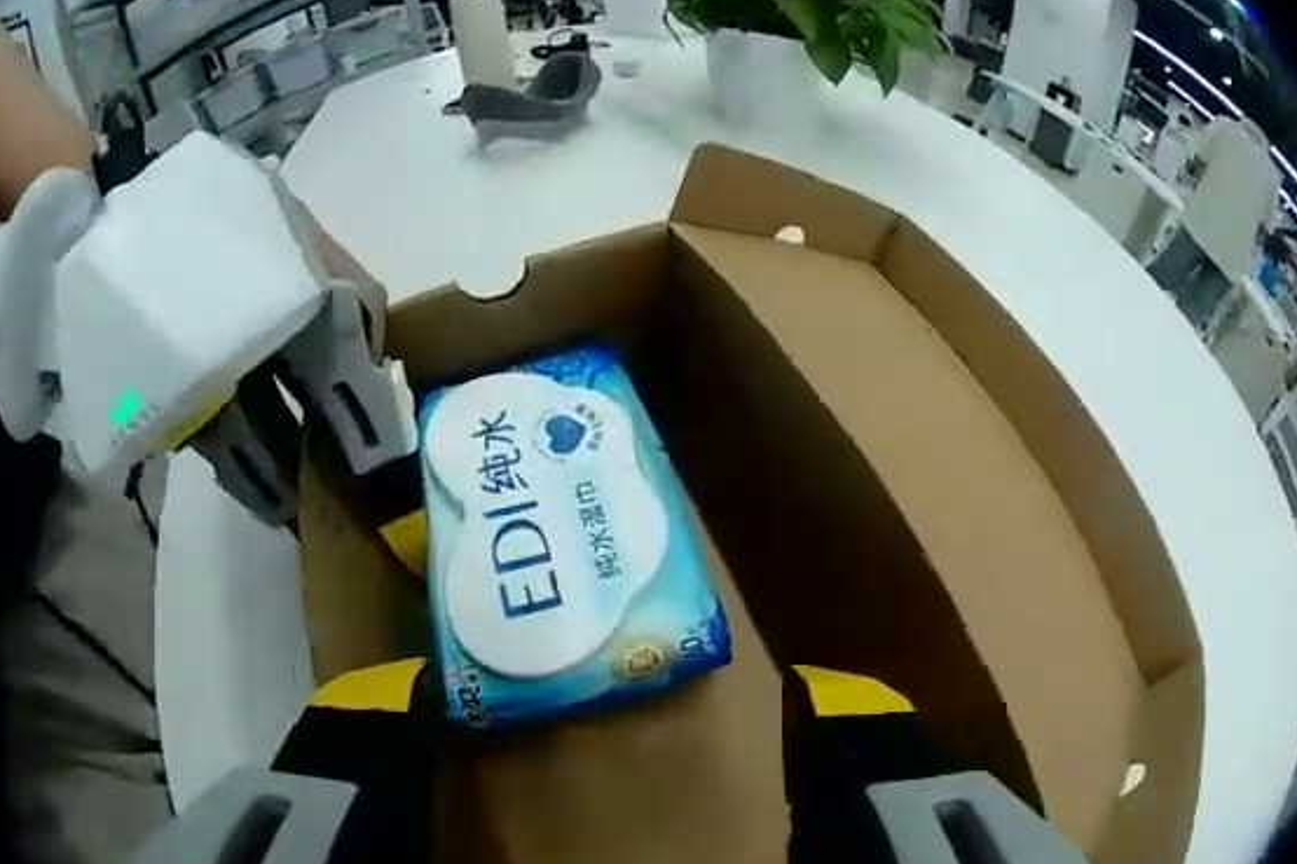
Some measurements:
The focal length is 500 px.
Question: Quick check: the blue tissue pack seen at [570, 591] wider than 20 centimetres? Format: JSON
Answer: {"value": false}

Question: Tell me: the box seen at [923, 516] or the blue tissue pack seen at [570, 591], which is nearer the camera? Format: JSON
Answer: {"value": "box"}

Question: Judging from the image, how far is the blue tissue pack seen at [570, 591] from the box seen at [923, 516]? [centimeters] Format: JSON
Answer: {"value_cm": 10.2}

